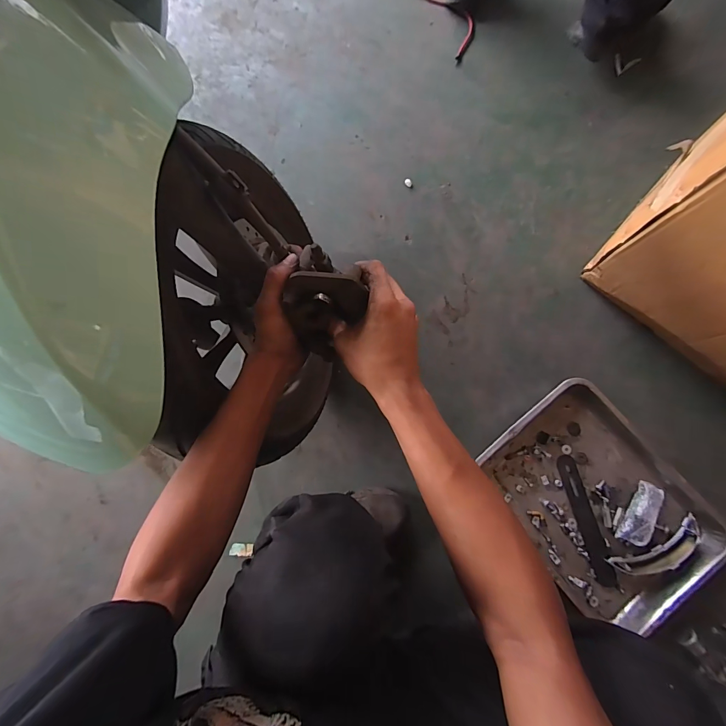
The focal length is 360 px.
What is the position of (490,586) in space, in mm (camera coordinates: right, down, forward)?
(108, 188, 303)

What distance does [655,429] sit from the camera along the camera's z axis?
669 mm

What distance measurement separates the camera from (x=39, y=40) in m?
0.216

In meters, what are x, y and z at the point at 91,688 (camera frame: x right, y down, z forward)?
(-0.163, 0.197, 0.223)

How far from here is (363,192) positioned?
2.562ft

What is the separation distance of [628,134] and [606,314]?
40.0cm

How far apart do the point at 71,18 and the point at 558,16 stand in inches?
39.00

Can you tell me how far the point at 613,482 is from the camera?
2.175ft

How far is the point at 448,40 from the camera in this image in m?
0.810

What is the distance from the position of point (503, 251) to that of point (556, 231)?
11.8 centimetres

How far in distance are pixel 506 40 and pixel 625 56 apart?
0.822 feet

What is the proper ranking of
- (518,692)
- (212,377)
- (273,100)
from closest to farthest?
(518,692), (212,377), (273,100)

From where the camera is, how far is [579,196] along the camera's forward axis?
73.3cm

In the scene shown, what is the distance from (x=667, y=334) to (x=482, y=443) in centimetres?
38.5

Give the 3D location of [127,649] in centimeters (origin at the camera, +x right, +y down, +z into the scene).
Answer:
(-16.1, 19.6, 25.2)

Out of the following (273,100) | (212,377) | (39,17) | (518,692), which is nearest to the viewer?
(39,17)

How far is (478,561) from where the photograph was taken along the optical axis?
12.14 inches

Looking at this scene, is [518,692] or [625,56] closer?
[518,692]

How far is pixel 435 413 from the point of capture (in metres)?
0.353

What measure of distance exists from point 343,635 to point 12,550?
781mm

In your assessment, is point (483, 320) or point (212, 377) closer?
point (212, 377)

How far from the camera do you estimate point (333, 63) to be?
825mm
